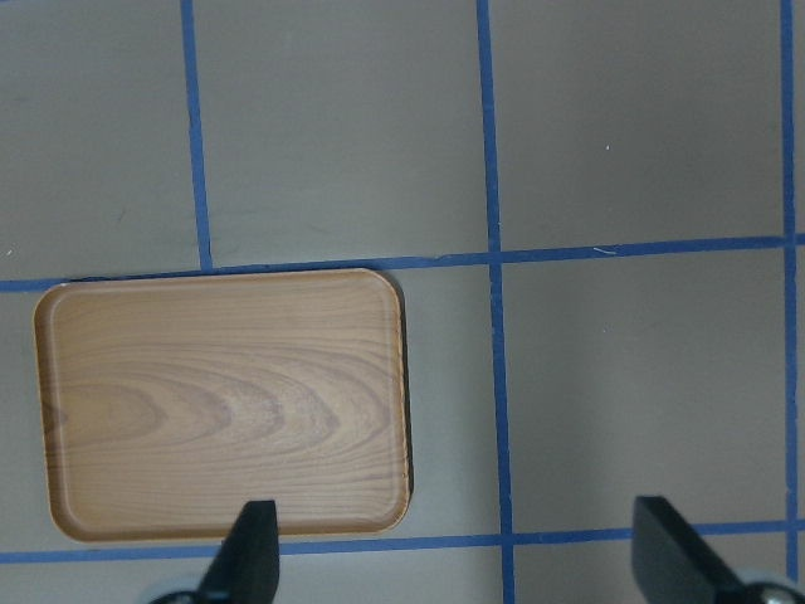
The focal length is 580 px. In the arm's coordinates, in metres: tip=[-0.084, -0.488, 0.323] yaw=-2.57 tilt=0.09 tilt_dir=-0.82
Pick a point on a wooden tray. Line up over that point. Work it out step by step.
Wooden tray: at (199, 395)
Where the gripper would land: (431, 363)
Gap right in the picture ≈ -0.200 m
Gap up in the picture ≈ -0.023 m
Picture right, in the arm's axes = (cos(yaw), sin(yaw)) = (cos(-2.57), sin(-2.57)) = (-0.841, -0.541)
Picture up, in the arm's axes = (-sin(yaw), cos(yaw)) = (0.541, -0.841)
Move = gap right * picture right + gap up * picture up = -0.200 * (-0.841, -0.541) + (-0.023) * (0.541, -0.841) = (0.156, 0.128) m
Target = tip + move = (-0.084, -0.488) + (0.156, 0.128) = (0.072, -0.360) m
Length of the move = sqrt(0.156^2 + 0.128^2) = 0.202 m
Lined up before the move (within 0.02 m)? 0.202 >= 0.02, so no
